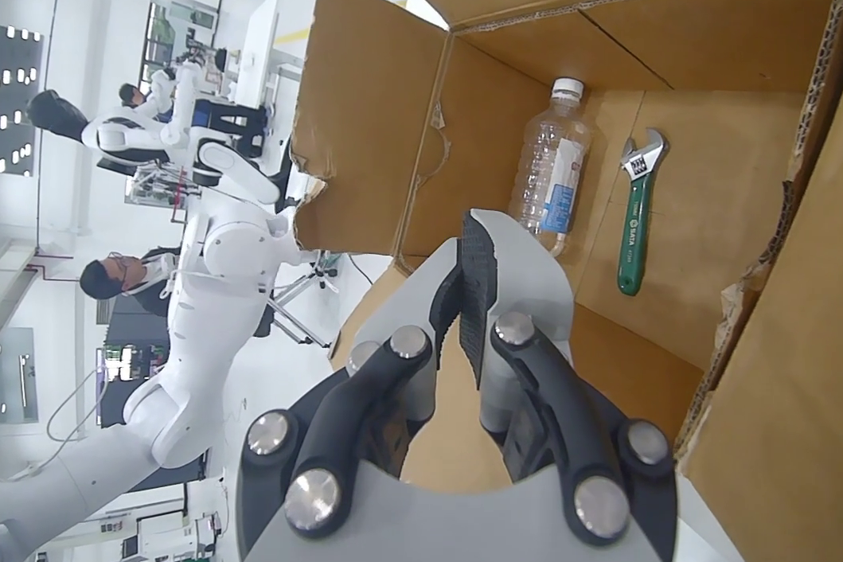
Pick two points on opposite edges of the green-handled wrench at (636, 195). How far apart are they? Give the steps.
Actual size: about 15.5 cm
Edges: (619, 289), (649, 129)
Size in pixels = sqrt((649 - 619)^2 + (289 - 129)^2) = 163 px
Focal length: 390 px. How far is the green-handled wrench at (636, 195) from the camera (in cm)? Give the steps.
Distance = focal length * actual size / size in pixels = 390 * 15.5 / 163 = 37.1 cm
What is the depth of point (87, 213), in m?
6.487
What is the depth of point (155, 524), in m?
4.910
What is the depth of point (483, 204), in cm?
44.2
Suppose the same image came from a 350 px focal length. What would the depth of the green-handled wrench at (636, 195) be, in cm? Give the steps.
Distance = focal length * actual size / size in pixels = 350 * 15.5 / 163 = 33.3 cm
